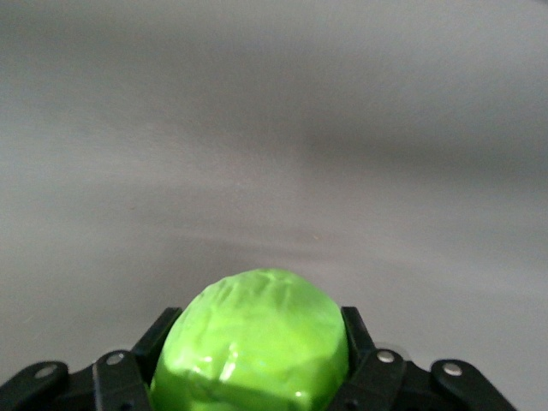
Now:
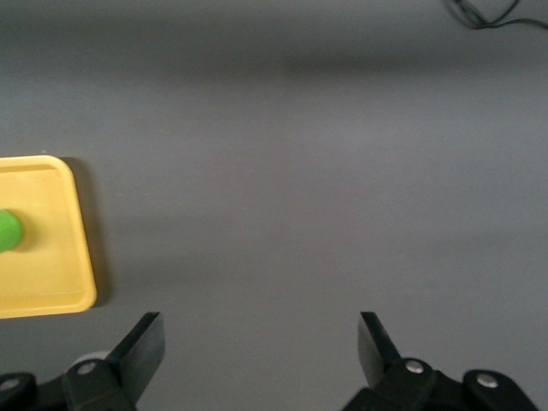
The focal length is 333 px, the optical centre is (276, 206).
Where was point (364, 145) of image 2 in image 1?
[437, 309]
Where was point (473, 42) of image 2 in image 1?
out of view
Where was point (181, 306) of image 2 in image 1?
out of view
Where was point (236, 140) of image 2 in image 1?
[201, 259]
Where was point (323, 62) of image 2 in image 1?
[385, 147]
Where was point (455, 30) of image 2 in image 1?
out of view
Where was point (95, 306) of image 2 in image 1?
out of view
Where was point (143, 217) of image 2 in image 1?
[21, 356]
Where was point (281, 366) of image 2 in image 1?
out of view
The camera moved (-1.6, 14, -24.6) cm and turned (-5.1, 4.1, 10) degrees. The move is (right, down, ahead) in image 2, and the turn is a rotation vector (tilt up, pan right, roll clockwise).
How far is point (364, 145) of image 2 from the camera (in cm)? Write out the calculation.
In image 1: (437, 309)
Lens distortion: small
Without the rotation = (437, 309) rotated by (5.1, -4.1, -10) degrees = (418, 249)
Parallax in y = 249 − 145 = 104 px
Pixels from centre = 249 − 206 = 43 px
Depth = (focal length × move down − pixels from centre × move ahead) / parallax = (333 × 14 − 43 × (-24.6)) / 104 = (4662 − (-1057.8)) / 104 = 5719.8 / 104 = 55.0 cm
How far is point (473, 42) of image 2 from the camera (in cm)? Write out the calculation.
In image 1: out of view, so can't triangulate
Estimated depth ≈ 52.0 cm
